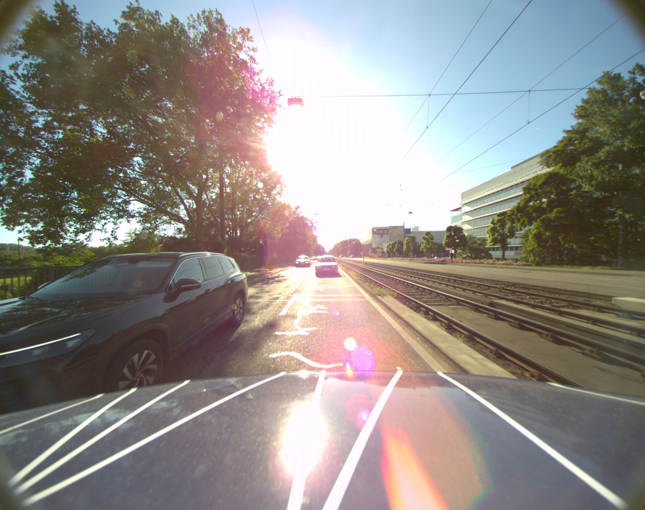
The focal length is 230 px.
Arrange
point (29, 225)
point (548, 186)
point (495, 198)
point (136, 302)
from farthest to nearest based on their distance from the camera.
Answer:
point (495, 198) → point (548, 186) → point (29, 225) → point (136, 302)

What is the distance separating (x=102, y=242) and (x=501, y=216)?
41.0 metres

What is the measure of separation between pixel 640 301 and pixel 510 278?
6.86m

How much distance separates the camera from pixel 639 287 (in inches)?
398

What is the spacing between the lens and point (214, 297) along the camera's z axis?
13.3 feet

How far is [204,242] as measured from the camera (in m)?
18.2

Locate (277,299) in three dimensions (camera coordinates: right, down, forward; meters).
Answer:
(-1.78, 1.61, 8.79)

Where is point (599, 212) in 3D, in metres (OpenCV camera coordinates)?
(21.32, -3.49, 17.53)

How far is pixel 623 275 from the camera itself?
14004 millimetres

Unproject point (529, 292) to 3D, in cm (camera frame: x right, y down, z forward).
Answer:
(822, 138, 903)

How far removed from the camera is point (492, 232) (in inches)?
1155

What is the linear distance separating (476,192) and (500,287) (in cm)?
8577

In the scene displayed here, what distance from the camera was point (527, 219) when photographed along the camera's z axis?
21277 mm

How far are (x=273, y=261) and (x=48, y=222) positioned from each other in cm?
2553

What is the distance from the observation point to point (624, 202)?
1565cm

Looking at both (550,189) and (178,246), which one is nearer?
(178,246)

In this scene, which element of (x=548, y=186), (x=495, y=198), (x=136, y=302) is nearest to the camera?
(x=136, y=302)

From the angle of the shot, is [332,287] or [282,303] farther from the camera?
[332,287]

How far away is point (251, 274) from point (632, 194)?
26.9 metres

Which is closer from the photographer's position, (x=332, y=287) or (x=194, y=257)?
(x=332, y=287)

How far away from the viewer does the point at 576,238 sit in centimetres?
2117

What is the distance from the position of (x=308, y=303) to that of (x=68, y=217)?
10.9 metres

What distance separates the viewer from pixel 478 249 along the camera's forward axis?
57549 millimetres
